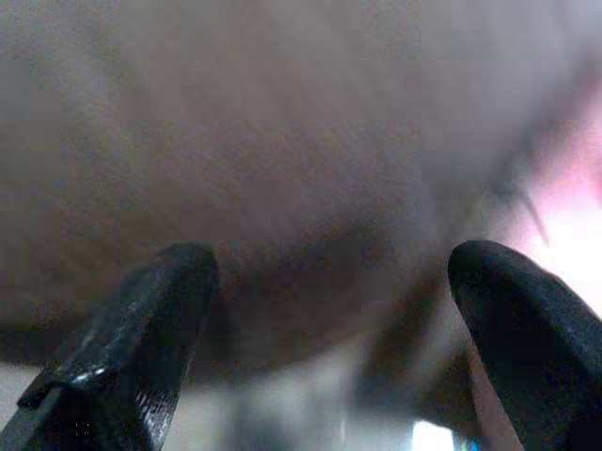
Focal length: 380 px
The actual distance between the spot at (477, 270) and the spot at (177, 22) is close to 106 mm.
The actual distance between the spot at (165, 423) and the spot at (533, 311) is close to 70 mm.
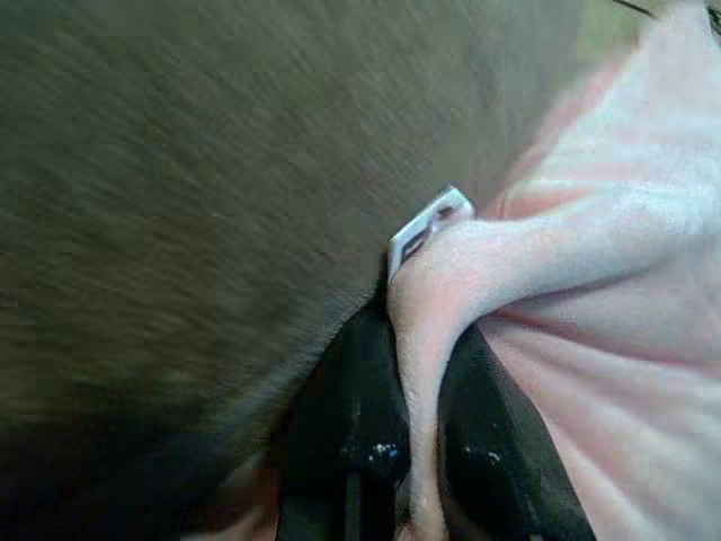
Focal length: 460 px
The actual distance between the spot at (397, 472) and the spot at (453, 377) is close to 17 mm.
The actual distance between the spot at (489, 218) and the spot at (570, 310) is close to 27 mm.
